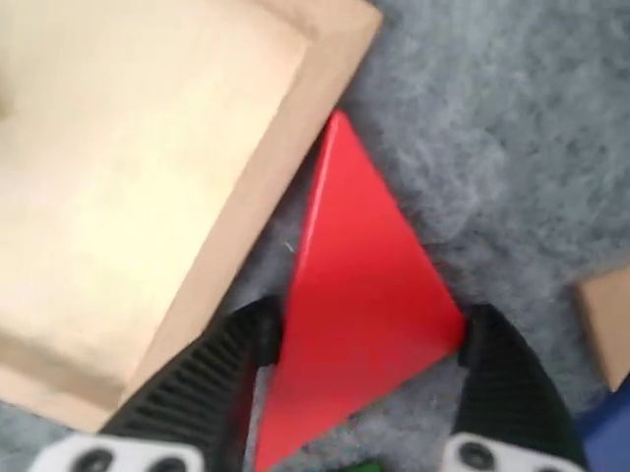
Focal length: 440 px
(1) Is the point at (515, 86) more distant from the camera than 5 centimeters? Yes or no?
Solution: yes
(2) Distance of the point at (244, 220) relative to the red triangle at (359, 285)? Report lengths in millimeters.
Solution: 31
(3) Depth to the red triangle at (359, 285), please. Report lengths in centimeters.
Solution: 10.7
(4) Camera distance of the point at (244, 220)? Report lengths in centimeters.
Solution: 10.2
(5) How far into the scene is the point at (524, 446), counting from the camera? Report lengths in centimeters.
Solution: 7.5
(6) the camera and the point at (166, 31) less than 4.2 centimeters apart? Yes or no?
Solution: no
